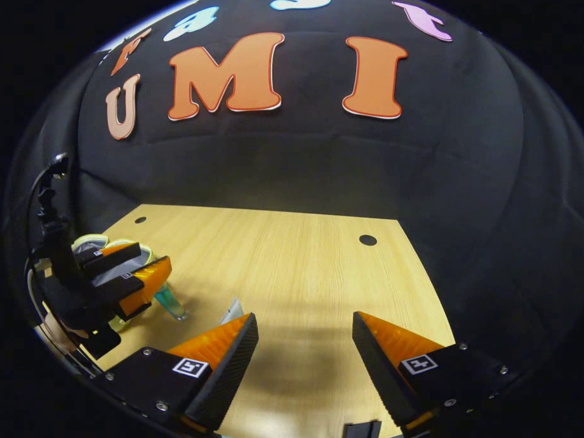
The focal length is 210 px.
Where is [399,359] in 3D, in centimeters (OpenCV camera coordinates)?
(5.5, 8.2, 7.0)

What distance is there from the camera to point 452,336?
23.5 centimetres

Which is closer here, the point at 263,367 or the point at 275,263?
the point at 263,367

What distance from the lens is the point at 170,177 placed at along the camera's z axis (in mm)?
627

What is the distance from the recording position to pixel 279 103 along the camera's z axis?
442 mm

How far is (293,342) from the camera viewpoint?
0.925 feet

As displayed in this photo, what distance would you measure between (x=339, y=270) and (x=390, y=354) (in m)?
0.371

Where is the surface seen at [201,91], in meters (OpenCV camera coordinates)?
(-0.256, -0.407, 0.420)

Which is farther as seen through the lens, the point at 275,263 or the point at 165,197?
the point at 165,197

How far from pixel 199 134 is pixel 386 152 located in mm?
539

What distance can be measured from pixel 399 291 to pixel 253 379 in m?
0.346

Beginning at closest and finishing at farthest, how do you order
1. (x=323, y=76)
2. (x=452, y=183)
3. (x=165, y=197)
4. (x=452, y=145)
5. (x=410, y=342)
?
(x=410, y=342) → (x=323, y=76) → (x=452, y=145) → (x=452, y=183) → (x=165, y=197)

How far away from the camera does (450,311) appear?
1.892 feet

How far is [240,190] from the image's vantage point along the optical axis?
63.9 centimetres

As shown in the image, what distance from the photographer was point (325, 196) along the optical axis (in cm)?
61.6

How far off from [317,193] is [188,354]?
578 mm

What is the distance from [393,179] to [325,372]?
571 mm

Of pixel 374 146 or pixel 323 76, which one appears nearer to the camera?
pixel 323 76

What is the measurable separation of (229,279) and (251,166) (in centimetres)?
36.4

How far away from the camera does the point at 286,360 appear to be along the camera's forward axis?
9.78 inches

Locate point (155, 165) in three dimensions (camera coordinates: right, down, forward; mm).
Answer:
(-495, -227, 595)

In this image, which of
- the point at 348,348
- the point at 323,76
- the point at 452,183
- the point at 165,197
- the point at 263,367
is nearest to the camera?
the point at 263,367

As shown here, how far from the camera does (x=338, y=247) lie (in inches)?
20.19
